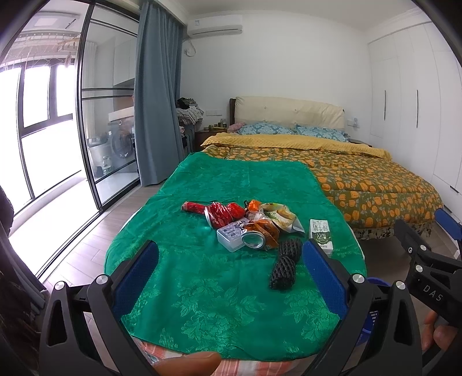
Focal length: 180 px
Find the true width of the crushed can @ (254, 241). Roughly is fine.
Answer: 5 cm
Can you tell me whether the green cloth @ (202, 286) or the crushed can @ (254, 241) is closer to the camera?
Answer: The green cloth
